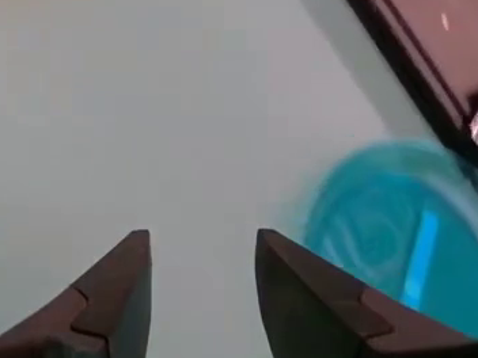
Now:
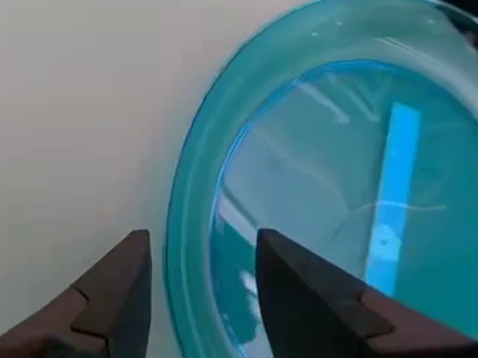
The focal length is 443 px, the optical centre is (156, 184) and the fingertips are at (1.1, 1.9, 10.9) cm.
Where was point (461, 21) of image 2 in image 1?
[466, 169]
